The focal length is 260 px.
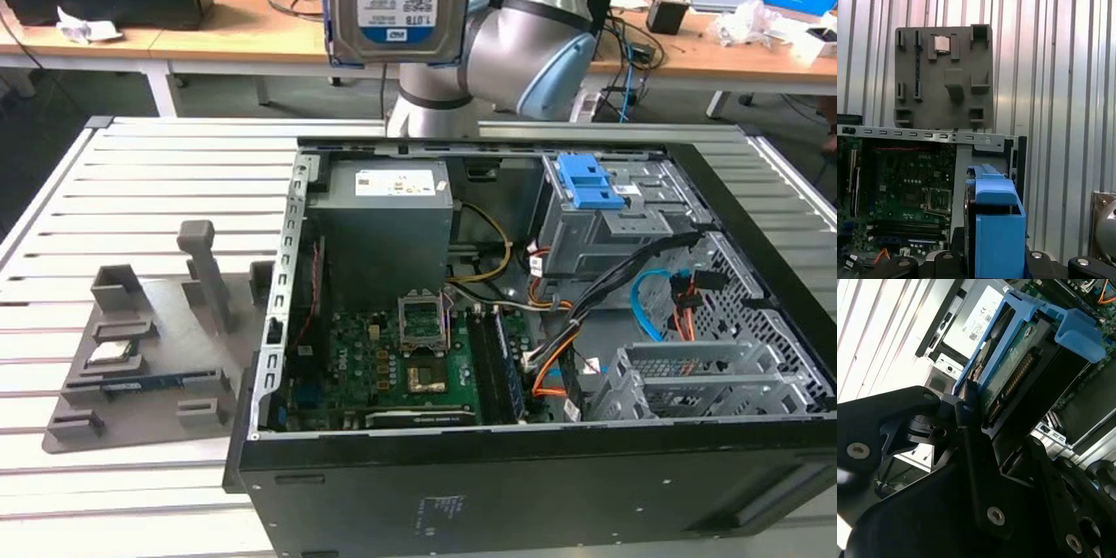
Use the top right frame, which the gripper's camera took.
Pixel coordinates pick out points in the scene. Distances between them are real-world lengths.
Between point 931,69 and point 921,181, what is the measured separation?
0.236m

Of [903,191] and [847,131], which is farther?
[903,191]

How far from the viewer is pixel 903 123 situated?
0.512m

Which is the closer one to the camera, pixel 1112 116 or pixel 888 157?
pixel 888 157

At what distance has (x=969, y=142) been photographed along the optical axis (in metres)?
0.372

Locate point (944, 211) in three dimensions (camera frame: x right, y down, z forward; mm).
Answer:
(-64, 142, 505)

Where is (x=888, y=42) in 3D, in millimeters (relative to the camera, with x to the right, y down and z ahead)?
(-192, -210, 549)

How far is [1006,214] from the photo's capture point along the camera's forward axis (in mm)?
112

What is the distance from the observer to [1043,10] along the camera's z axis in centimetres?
56.3

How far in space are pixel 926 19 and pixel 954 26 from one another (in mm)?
65

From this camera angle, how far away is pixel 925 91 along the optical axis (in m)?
0.539

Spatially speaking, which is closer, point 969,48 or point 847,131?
point 847,131

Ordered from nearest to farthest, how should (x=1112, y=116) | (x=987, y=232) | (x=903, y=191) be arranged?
(x=987, y=232), (x=903, y=191), (x=1112, y=116)

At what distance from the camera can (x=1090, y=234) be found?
544mm

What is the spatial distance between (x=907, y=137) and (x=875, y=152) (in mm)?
184

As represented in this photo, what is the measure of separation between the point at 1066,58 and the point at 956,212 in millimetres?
405

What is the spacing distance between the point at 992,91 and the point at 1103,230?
1.188ft

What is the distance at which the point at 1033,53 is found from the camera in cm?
55.9

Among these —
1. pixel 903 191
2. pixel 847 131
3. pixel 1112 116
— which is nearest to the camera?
pixel 847 131

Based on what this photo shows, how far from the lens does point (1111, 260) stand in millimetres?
513

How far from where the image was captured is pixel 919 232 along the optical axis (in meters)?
0.507

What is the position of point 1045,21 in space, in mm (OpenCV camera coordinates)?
(151, -259, 562)

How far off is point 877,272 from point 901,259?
1.2 cm
